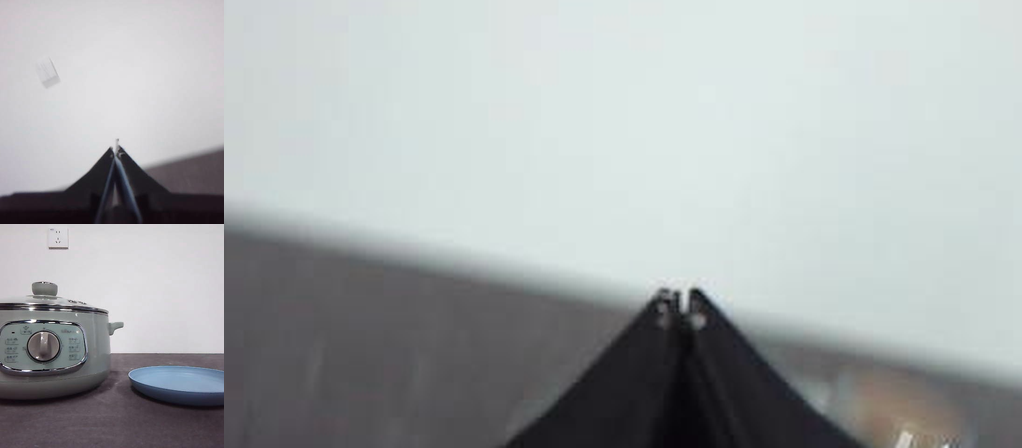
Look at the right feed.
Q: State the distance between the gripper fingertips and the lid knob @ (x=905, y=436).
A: 219 mm
